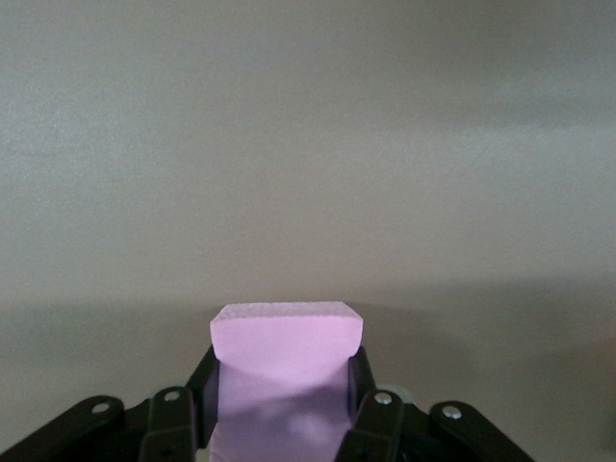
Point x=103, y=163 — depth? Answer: 189 mm
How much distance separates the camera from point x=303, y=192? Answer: 196 mm
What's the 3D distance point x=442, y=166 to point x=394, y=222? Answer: 39 mm
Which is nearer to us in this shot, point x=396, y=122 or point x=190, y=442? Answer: Point x=190, y=442
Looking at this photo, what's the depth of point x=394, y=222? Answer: 199 mm
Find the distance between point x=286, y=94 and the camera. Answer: 192 mm
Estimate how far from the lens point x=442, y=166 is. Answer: 199 mm
